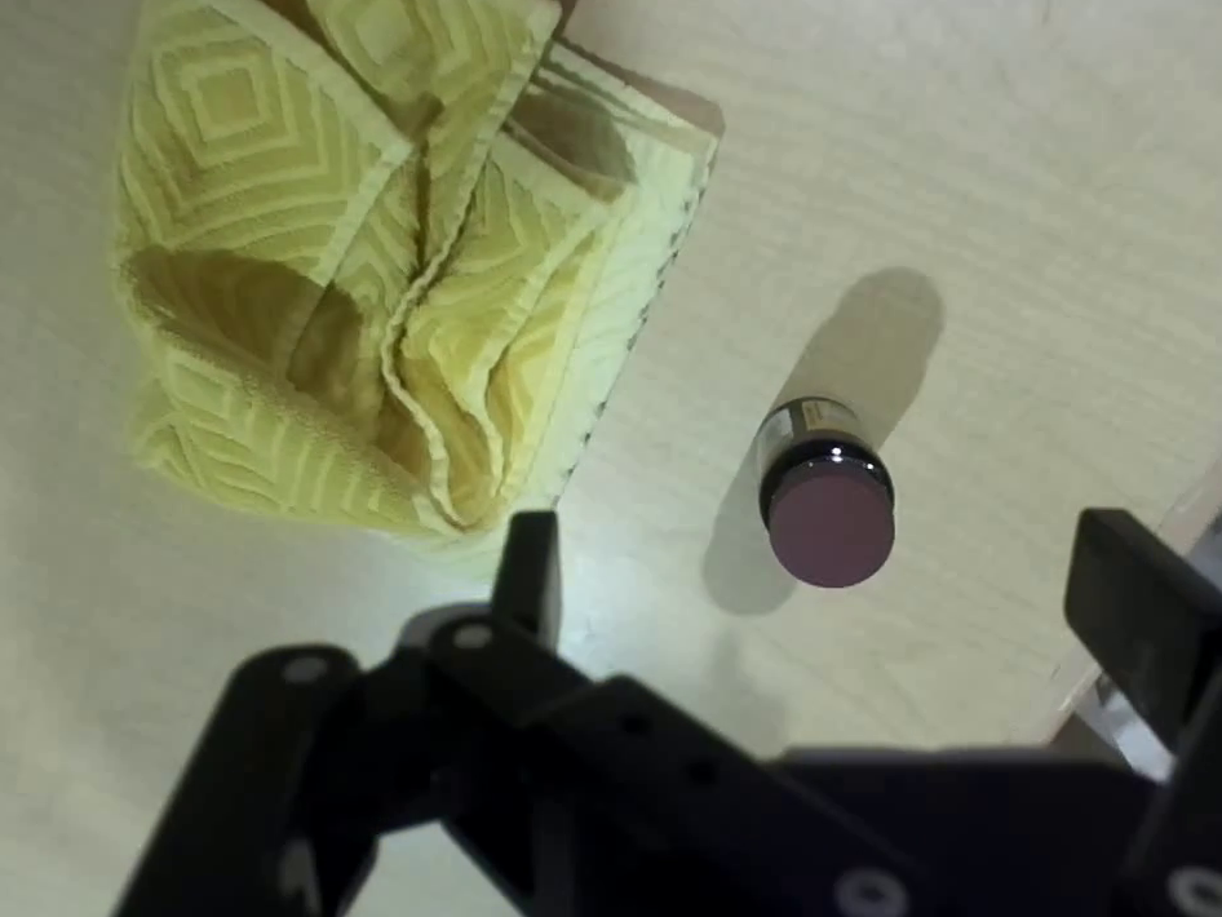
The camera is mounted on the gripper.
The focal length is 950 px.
### Would the dark reddish-brown round cap go between two walls 90 millimetres apart?
(1) Yes
(2) No
(1)

### I want to know how far the yellow cloth is from the camera.
(1) 339 millimetres
(2) 648 millimetres
(1)

